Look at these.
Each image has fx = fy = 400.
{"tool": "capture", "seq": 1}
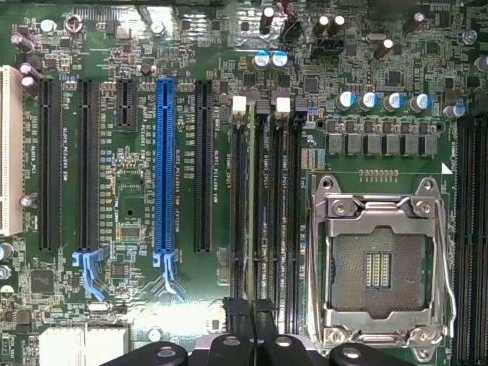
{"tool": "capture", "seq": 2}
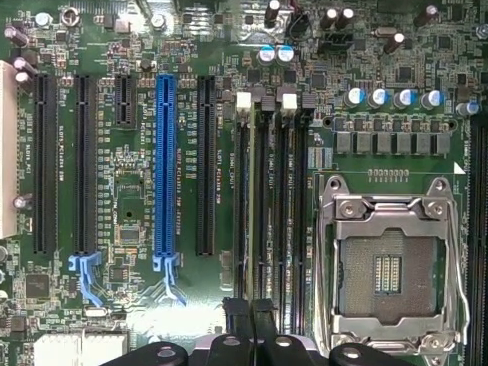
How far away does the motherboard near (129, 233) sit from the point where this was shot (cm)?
20.3 cm

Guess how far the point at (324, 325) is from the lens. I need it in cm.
20.7 cm

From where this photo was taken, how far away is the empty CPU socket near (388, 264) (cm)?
20.8 cm

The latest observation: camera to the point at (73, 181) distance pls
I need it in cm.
20.1 cm

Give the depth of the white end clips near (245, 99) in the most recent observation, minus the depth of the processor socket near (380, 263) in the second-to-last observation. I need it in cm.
-2.8 cm

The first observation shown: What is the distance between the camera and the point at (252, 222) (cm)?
21.3 cm

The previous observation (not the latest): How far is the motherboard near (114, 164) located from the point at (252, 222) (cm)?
8.1 cm

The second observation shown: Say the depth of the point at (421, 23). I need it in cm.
20.7 cm

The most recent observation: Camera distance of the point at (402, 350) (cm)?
20.7 cm

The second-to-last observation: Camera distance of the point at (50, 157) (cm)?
20.8 cm

